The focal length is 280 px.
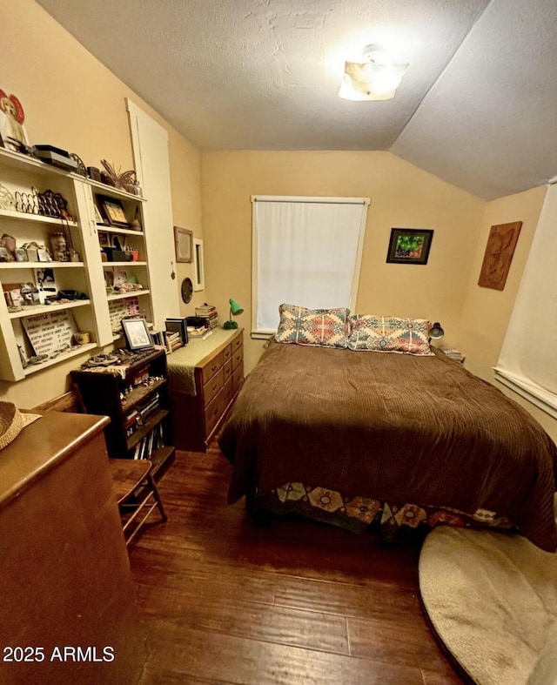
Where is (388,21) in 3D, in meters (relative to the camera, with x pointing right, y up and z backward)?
(0.49, 1.43, -1.23)

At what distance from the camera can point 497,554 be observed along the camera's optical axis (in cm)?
138

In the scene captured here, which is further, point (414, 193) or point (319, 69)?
point (414, 193)

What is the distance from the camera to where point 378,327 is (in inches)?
101

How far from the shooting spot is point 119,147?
1.75 meters

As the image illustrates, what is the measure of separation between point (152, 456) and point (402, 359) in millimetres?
2035

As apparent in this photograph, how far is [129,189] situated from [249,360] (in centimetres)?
212

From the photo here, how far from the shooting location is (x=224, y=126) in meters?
2.29

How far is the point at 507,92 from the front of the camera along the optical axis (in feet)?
4.70

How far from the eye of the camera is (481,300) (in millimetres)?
2645

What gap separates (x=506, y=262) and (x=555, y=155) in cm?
79

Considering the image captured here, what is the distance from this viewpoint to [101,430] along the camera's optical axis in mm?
729

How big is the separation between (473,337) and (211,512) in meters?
2.77

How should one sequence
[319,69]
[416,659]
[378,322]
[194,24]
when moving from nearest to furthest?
[416,659] < [194,24] < [319,69] < [378,322]

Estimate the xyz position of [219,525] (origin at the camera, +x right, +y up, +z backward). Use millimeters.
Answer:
(-332, -1033, -1566)

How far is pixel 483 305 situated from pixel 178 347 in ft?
9.17

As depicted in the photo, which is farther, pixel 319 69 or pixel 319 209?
pixel 319 209

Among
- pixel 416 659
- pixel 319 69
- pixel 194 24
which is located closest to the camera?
pixel 416 659

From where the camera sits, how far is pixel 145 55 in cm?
149

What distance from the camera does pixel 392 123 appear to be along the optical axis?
2137 mm

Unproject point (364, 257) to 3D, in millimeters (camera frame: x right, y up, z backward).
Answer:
(907, 902, -2934)

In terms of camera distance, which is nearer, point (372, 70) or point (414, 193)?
point (372, 70)

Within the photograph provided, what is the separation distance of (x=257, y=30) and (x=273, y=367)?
1.78 m
